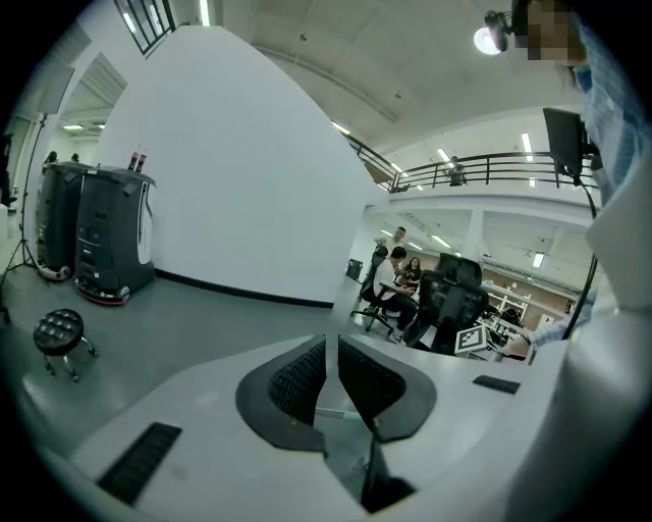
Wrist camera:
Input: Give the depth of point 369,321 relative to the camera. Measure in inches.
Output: Roughly 87.5 in.
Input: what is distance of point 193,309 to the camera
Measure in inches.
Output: Roughly 43.8 in from the viewpoint.
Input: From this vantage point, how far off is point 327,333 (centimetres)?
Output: Its depth is about 159.0 cm.
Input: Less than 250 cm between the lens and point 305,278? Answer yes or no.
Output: Yes
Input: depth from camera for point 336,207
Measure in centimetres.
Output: Looks like 192.2 cm.
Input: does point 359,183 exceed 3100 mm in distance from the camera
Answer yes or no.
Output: No
